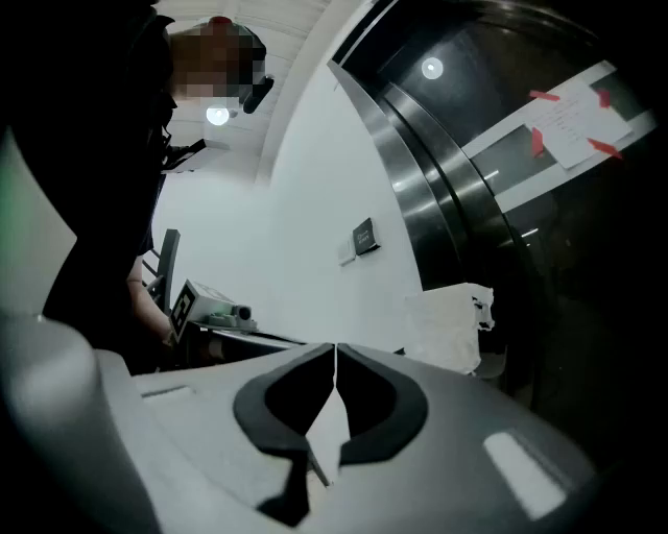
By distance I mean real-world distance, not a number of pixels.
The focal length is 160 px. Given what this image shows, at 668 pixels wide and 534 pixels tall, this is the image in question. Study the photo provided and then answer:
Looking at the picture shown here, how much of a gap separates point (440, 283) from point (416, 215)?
131 mm

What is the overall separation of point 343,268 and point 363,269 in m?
0.098

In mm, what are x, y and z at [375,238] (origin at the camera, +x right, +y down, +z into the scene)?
(107, -75, 409)

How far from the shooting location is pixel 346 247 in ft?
1.715

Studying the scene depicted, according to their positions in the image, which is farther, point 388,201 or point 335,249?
point 335,249

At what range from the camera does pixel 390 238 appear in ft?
1.245

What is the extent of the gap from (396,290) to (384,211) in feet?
0.688

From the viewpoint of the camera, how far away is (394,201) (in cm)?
37.2

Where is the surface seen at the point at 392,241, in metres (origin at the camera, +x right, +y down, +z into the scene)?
(0.143, -0.061, 0.373)

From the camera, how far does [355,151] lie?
0.542 m

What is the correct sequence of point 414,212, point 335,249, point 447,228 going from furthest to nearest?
point 335,249 > point 414,212 > point 447,228

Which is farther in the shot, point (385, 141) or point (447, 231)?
point (385, 141)

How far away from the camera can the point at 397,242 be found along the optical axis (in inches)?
14.22

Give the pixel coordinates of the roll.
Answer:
[444, 330]

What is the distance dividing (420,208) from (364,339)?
1.201 ft

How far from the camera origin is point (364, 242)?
43.8cm

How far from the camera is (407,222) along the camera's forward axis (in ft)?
0.938

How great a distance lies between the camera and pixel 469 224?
22.0 centimetres
